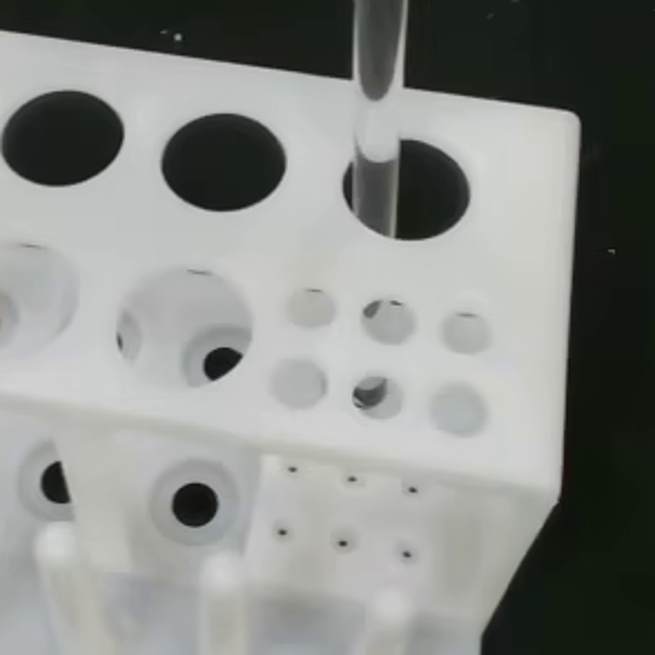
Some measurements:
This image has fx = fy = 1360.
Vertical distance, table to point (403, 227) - 8 centimeters
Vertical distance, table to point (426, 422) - 9 centimeters
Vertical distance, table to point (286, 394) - 9 centimeters
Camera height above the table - 28 centimeters
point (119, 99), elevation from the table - 9 centimeters
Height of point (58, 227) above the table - 9 centimeters
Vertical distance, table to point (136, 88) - 9 centimeters
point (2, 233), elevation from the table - 9 centimeters
